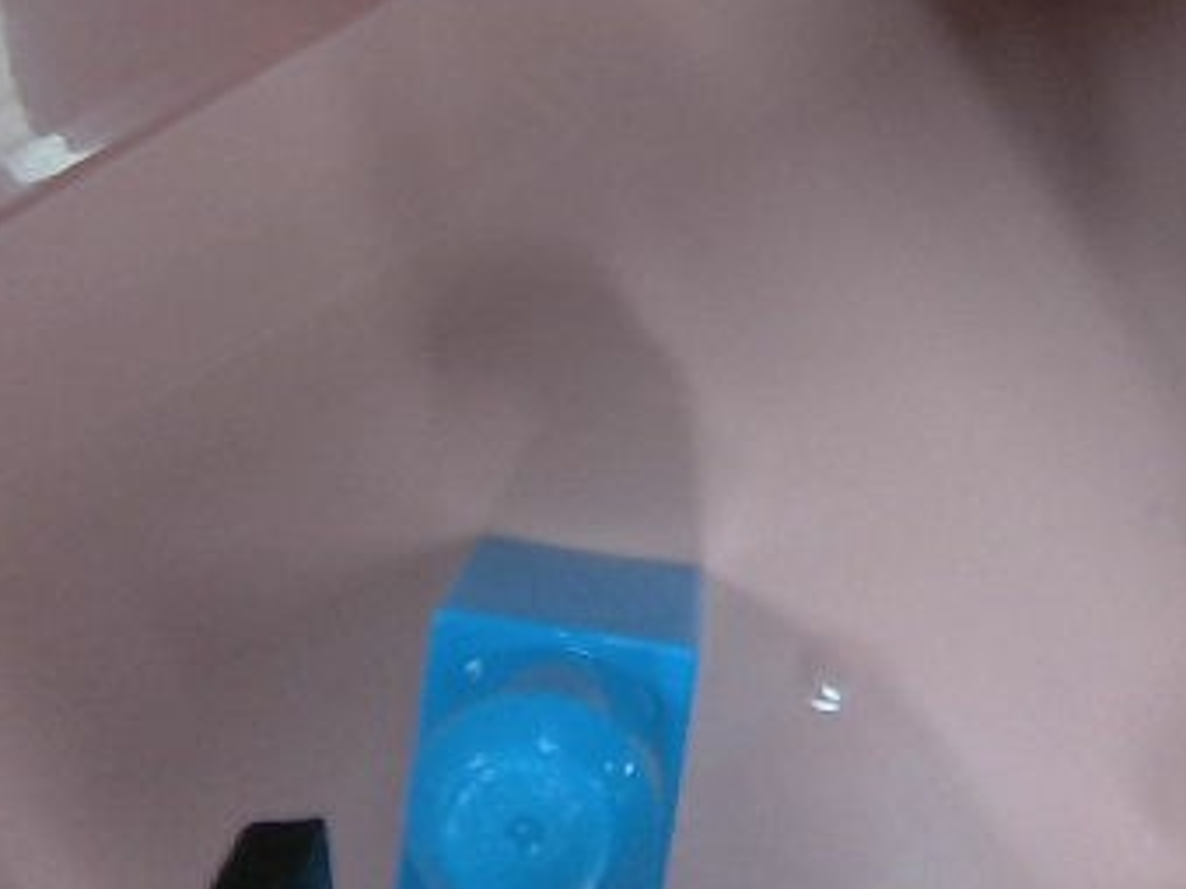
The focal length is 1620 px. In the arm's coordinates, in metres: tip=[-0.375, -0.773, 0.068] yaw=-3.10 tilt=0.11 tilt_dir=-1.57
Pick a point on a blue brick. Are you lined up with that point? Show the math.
Blue brick: at (565, 656)
Spot straight below the gripper: (799, 657)
Offset right in the image: about -0.030 m
Offset up in the image: about 0.010 m
Image right, in the arm's axes = (cos(yaw), sin(yaw)) = (cos(-3.10), sin(-3.10)) = (-0.999, -0.042)
Image up, in the arm's axes = (-sin(yaw), cos(yaw)) = (0.042, -0.999)
Move = offset right * image right + offset up * image up = -0.030 * (-0.999, -0.042) + 0.010 * (0.042, -0.999) = (0.030, -0.009) m
New position = tip + move = (-0.375, -0.773) + (0.030, -0.009) = (-0.345, -0.782) m
Length of the move = sqrt(0.030^2 + (-0.009)^2) = 0.031 m
Lined up (within 0.02 m)? 0.031 >= 0.02, so no
